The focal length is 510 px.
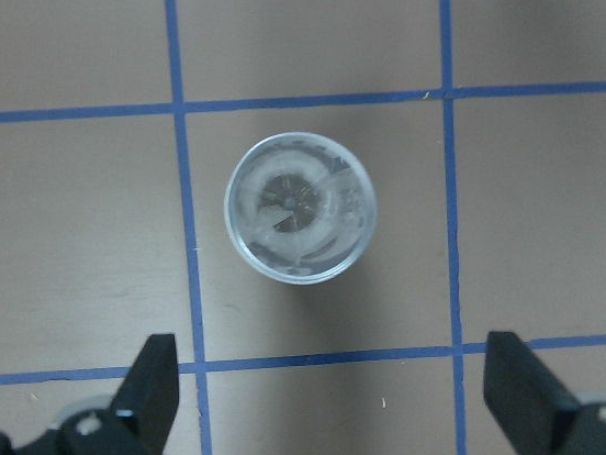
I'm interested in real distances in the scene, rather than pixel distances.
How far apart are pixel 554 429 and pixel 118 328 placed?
430mm

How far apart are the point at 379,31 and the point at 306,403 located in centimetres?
35.0

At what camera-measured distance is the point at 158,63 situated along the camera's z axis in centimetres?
45.5

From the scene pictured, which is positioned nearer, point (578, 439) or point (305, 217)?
point (578, 439)

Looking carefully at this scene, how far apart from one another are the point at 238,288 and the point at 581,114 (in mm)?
355

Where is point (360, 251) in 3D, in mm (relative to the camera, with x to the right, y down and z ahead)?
(30, 12, 270)

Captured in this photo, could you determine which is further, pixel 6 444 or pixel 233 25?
pixel 233 25

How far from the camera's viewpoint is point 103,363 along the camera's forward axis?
0.475 m

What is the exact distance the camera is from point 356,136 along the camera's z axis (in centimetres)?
46.9

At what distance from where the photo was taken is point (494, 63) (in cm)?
47.0

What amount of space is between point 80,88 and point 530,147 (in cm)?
41.3

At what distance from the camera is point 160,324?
47.4 centimetres

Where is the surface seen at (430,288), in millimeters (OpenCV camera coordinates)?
(119, 57, 483)

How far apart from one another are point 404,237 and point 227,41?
0.787 ft

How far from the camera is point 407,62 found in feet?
1.529

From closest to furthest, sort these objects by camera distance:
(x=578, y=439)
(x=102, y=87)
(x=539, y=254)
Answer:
1. (x=578, y=439)
2. (x=102, y=87)
3. (x=539, y=254)

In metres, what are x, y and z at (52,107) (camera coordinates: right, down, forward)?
(-0.225, -0.108, 0.454)

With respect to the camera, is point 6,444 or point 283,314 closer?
point 6,444

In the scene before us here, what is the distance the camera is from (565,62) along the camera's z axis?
1.553 feet

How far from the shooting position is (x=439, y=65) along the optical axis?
1.535ft

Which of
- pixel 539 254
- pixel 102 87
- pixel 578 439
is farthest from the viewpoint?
pixel 539 254

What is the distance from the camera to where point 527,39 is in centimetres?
47.0

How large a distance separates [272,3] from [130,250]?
10.10 inches
